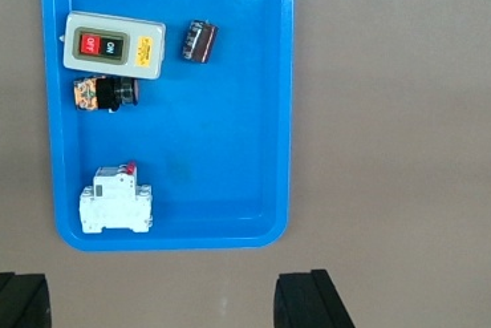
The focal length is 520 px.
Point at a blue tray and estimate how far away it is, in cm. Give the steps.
Pixel: (207, 132)
Opposite edges: (48, 100), (291, 100)
Size in the image = 291 - 48 = 243 px
Real size ≈ 26.2 cm
Depth = focal length * real size / size in the image = 520 * 26.2 / 243 = 56.1 cm
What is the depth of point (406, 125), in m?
0.60
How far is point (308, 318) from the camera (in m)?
0.14
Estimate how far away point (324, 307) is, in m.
0.15
